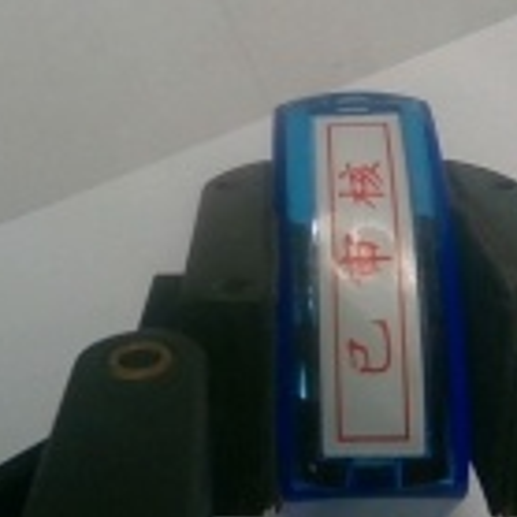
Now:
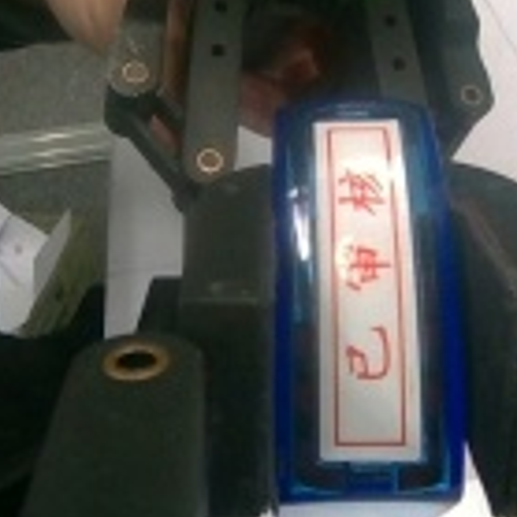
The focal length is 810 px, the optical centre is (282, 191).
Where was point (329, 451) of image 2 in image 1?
moved
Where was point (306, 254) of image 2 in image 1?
moved
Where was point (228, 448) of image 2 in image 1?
on the gripper
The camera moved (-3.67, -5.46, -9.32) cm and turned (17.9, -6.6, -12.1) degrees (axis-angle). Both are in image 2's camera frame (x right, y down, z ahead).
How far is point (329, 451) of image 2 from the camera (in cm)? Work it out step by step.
Match in image 1: it moved, so can't triangulate
Depth by eye ≈ 8.5 cm
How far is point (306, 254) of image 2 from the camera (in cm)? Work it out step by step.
Match in image 1: it moved, so can't triangulate
Depth by eye ≈ 9.1 cm
